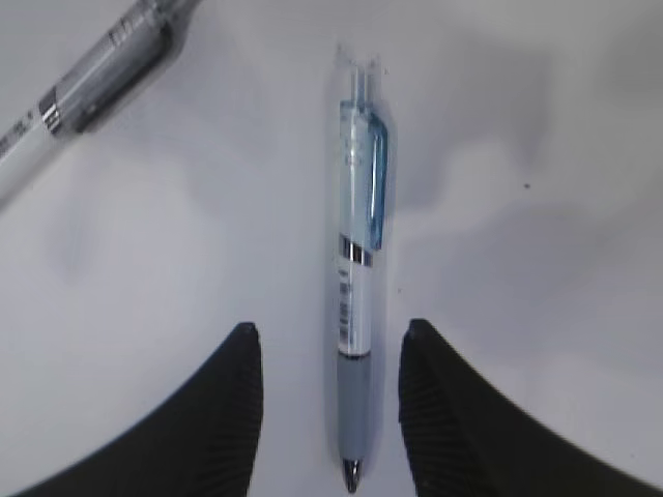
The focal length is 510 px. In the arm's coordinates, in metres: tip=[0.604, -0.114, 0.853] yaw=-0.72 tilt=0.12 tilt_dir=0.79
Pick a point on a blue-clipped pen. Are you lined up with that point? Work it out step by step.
Blue-clipped pen: at (356, 269)
Going straight down, the gripper lands at: (323, 249)
Gap right in the picture ≈ 0.011 m
Gap up in the picture ≈ -0.005 m
Picture right, in the arm's axes = (cos(yaw), sin(yaw)) = (cos(-0.72), sin(-0.72)) = (0.752, -0.659)
Picture up, in the arm's axes = (-sin(yaw), cos(yaw)) = (0.659, 0.752)
Move = gap right × picture right + gap up × picture up = 0.011 × (0.752, -0.659) + (-0.005) × (0.659, 0.752) = (0.005, -0.011) m
New position = tip + move = (0.604, -0.114) + (0.005, -0.011) = (0.609, -0.125) m
Length of the move = √(0.005² + (-0.011)²) = 0.012 m
Lined up (within 0.02 m)? 0.012 < 0.02, so yes
